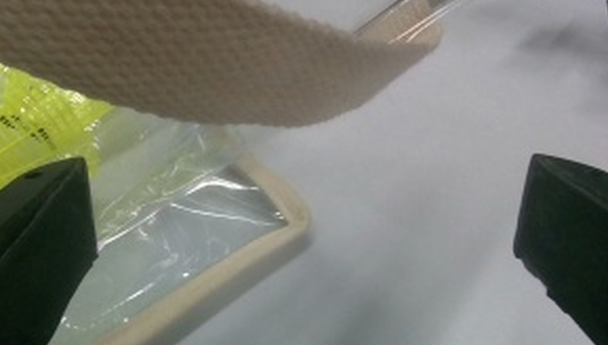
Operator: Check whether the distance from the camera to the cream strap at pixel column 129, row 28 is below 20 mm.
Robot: Nope
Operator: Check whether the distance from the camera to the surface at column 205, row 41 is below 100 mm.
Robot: Yep
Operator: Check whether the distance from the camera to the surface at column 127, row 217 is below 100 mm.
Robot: Nope
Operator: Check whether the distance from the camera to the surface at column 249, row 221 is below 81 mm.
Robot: Nope
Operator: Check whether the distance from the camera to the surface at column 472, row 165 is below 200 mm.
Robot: Nope
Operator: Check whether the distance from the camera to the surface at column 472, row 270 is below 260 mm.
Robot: Yep
